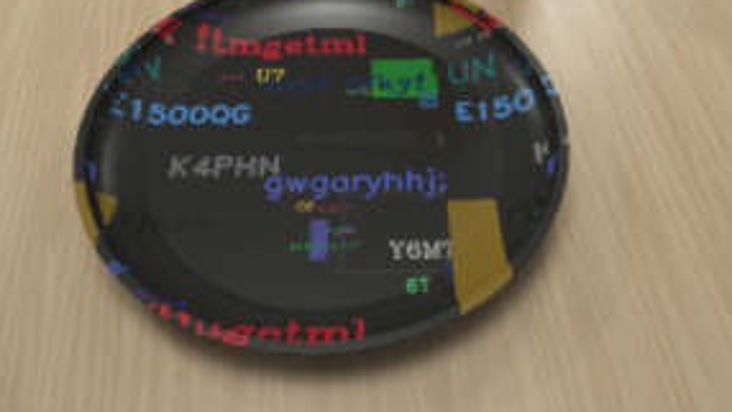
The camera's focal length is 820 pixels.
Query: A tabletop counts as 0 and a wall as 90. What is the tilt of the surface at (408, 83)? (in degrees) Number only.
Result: 0
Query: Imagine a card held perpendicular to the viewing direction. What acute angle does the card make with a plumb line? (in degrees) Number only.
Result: 55
